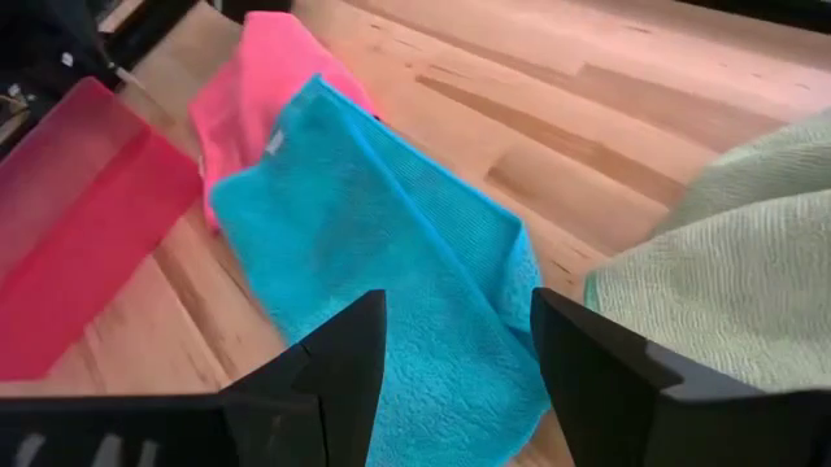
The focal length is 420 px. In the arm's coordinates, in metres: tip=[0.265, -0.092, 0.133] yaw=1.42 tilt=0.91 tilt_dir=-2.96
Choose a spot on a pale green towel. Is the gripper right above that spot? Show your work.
Pale green towel: pixel (719, 289)
Spot straight below the gripper: (543, 384)
Gap right in the picture ≈ 0.084 m
Gap up in the picture ≈ 0.029 m
Picture right, in the arm's axes = (cos(yaw), sin(yaw)) = (cos(1.42), sin(1.42)) = (0.150, 0.989)
Picture up, in the arm's axes = (-sin(yaw), cos(yaw)) = (-0.989, 0.150)
Move = gap right × picture right + gap up × picture up = 0.084 × (0.150, 0.989) + 0.029 × (-0.989, 0.150) = (-0.016, 0.087) m
Goal = tip + move = (0.265, -0.092) + (-0.016, 0.087) = (0.249, -0.005) m
Distance to move = √((-0.016)² + 0.087²) = 0.088 m
Lined up (within 0.02 m)? 0.088 ≥ 0.02, so no
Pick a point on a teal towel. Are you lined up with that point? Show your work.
Teal towel: pixel (351, 219)
Spot straight below the gripper: (543, 384)
Gap right in the picture ≈ -0.125 m
Gap up in the picture ≈ 0.122 m
Picture right, in the arm's axes = (cos(yaw), sin(yaw)) = (cos(1.42), sin(1.42)) = (0.150, 0.989)
Picture up, in the arm's axes = (-sin(yaw), cos(yaw)) = (-0.989, 0.150)
Move = gap right × picture right + gap up × picture up = -0.125 × (0.150, 0.989) + 0.122 × (-0.989, 0.150) = (-0.139, -0.105) m
Goal = tip + move = (0.265, -0.092) + (-0.139, -0.105) = (0.126, -0.197) m
Distance to move = √((-0.139)² + (-0.105)²) = 0.174 m
Lined up (within 0.02 m)? 0.174 ≥ 0.02, so no
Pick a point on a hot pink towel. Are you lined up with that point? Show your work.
Hot pink towel: pixel (281, 57)
Spot straight below the gripper: (543, 384)
Gap right in the picture ≈ -0.190 m
Gap up in the picture ≈ 0.285 m
Picture right, in the arm's axes = (cos(yaw), sin(yaw)) = (cos(1.42), sin(1.42)) = (0.150, 0.989)
Picture up, in the arm's axes = (-sin(yaw), cos(yaw)) = (-0.989, 0.150)
Move = gap right × picture right + gap up × picture up = -0.190 × (0.150, 0.989) + 0.285 × (-0.989, 0.150) = (-0.310, -0.145) m
Goal = tip + move = (0.265, -0.092) + (-0.310, -0.145) = (-0.045, -0.237) m
Distance to move = √((-0.310)² + (-0.145)²) = 0.342 m
Lined up (within 0.02 m)? 0.342 ≥ 0.02, so no
